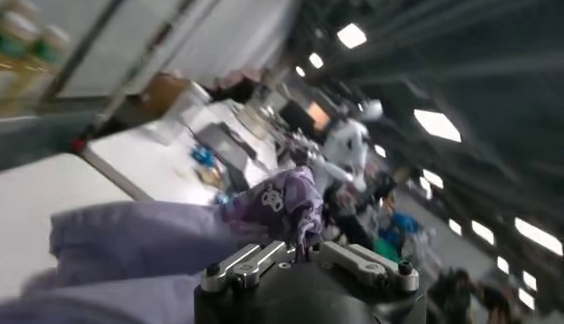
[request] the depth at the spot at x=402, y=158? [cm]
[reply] 708.4 centimetres
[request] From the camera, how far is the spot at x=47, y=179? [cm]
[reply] 43.3 centimetres
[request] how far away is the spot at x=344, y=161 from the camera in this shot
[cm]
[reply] 228.1 centimetres
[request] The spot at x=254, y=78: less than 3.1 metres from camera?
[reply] no
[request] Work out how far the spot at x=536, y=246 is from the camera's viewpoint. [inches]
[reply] 222.3 inches
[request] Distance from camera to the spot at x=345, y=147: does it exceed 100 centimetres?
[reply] yes
